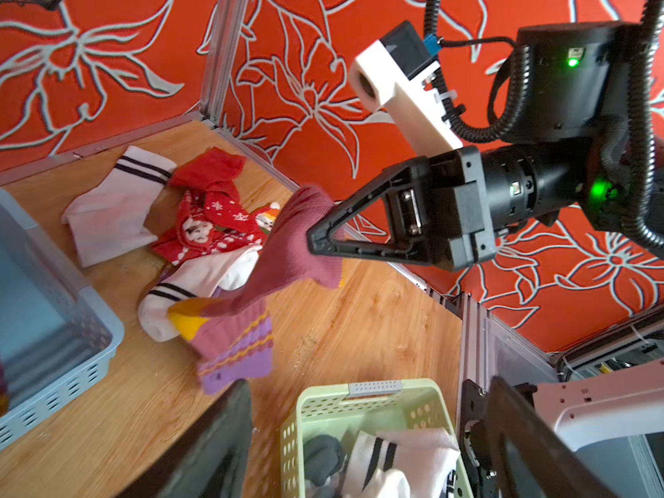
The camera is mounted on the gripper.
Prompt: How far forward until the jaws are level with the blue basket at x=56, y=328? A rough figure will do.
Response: ~0.17 metres

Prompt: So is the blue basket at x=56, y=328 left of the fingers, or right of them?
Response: left

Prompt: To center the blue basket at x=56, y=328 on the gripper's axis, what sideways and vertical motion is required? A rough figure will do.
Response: 0.33 metres left; 0.15 metres down

